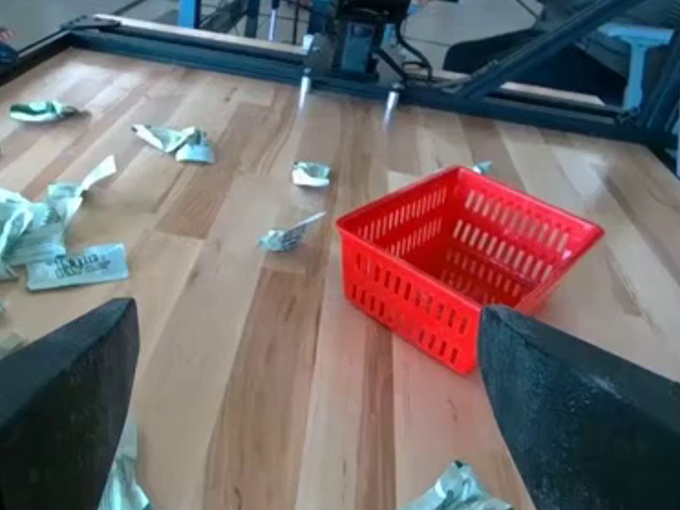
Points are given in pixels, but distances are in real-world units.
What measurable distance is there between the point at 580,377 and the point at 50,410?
69 mm

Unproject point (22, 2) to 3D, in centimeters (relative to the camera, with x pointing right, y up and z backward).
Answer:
(-189.0, 150.8, -325.3)

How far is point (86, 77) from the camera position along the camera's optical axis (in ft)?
2.100

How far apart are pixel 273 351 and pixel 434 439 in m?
0.097

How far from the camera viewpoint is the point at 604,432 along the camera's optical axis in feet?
0.261

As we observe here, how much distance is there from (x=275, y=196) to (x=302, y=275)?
0.109 meters

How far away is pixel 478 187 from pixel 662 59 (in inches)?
14.73

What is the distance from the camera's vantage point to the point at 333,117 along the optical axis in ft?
2.167

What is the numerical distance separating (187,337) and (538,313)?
23.6cm

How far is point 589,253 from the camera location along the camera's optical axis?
19.81 inches

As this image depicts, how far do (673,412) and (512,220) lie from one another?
383 mm

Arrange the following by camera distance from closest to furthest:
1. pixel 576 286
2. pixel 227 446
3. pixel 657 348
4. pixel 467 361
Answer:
pixel 227 446, pixel 467 361, pixel 657 348, pixel 576 286

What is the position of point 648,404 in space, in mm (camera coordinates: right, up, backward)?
(35, -17, -74)

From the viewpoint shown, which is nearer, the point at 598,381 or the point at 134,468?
the point at 598,381

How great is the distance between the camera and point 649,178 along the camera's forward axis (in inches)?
26.22

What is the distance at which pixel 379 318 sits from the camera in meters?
0.373

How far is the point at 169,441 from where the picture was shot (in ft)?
0.898

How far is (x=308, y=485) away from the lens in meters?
0.271

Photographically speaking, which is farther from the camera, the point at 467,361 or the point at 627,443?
the point at 467,361

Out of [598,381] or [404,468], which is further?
[404,468]

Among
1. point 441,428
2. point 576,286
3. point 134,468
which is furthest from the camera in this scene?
point 576,286

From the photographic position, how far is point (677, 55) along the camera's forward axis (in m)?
0.661

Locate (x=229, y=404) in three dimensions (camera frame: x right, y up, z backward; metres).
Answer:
(-0.057, -0.076, -0.299)
